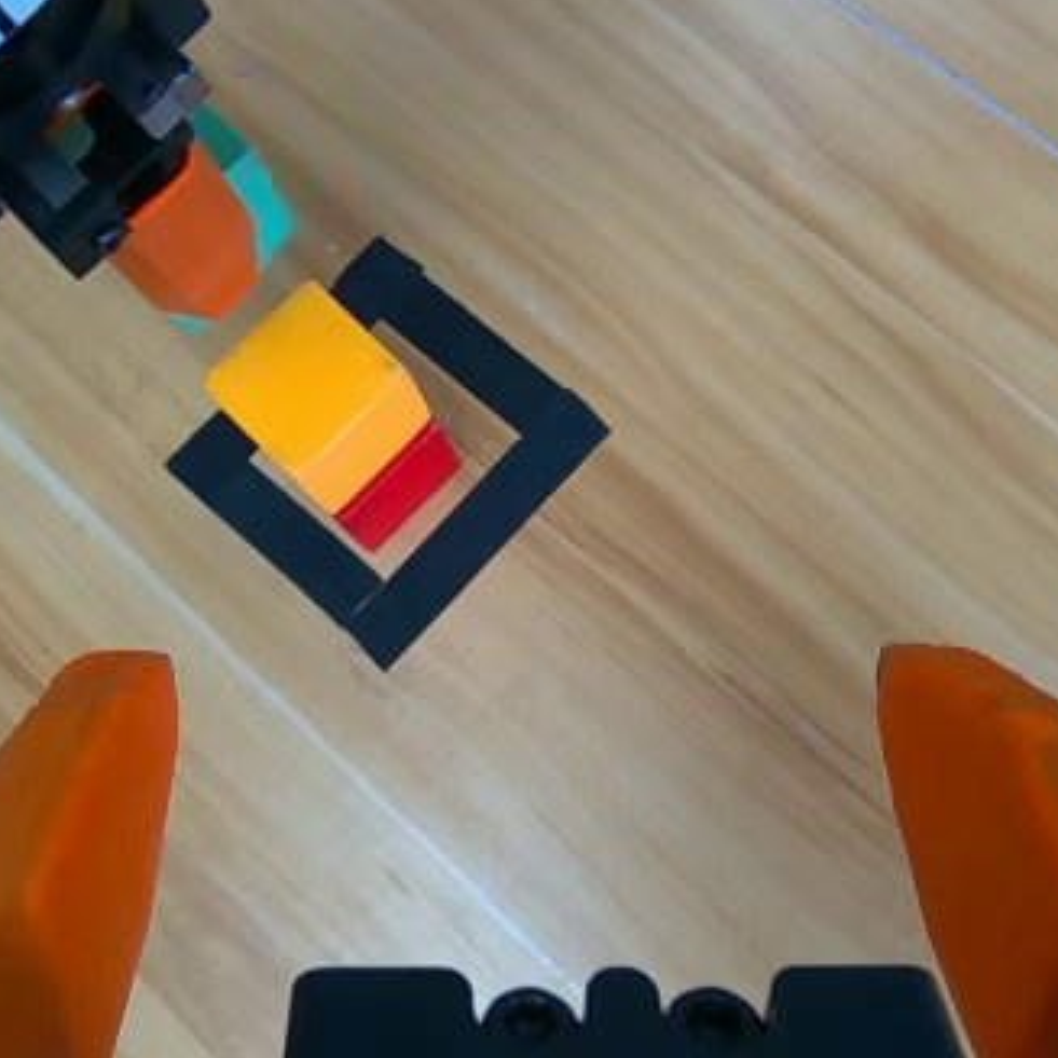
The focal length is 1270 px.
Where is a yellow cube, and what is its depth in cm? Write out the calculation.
Pixel: (308, 386)
Opposite edges: (254, 330), (387, 463)
Apparent span = √((387 − 254)² + (463 − 330)²) = 188 px
Physical span ≈ 4.9 cm
Depth = focal length × physical span ÷ apparent span = 1270 × 4.9 ÷ 188 = 33.1 cm
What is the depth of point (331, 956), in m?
0.378
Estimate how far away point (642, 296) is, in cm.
39.8
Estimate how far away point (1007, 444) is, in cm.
37.3
